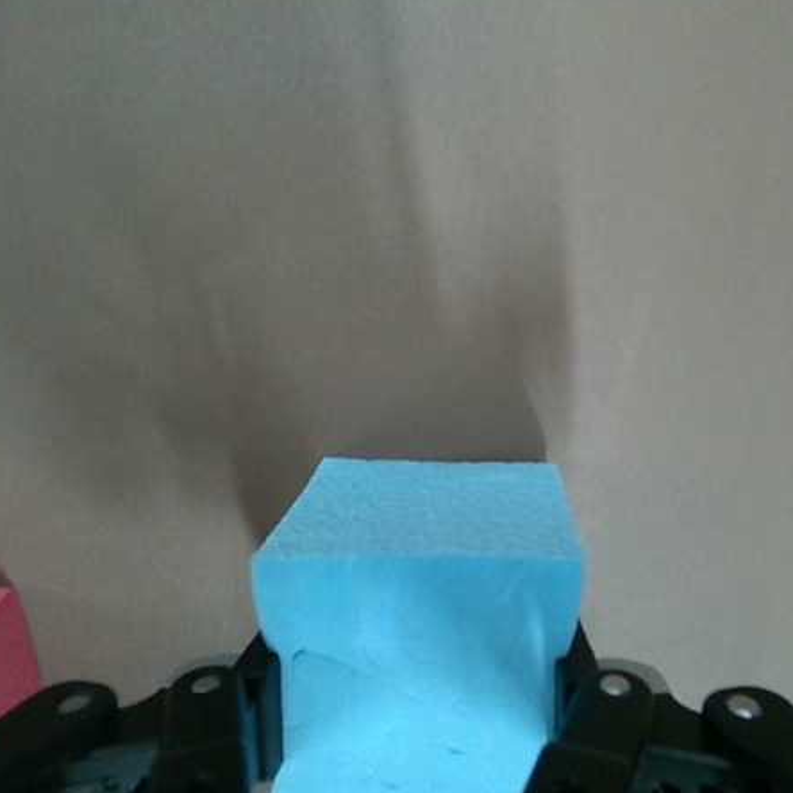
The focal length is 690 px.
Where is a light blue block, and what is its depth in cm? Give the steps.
Location: (417, 584)
Edge pixels: (263, 633), (572, 633)
Size in pixels = 572 − 263 = 309 px
Real size ≈ 5.6 cm
Depth = focal length × real size / size in pixels = 690 × 5.6 / 309 = 12.5 cm
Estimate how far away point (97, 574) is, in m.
0.17
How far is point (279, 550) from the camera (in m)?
0.12
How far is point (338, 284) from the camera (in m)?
0.16
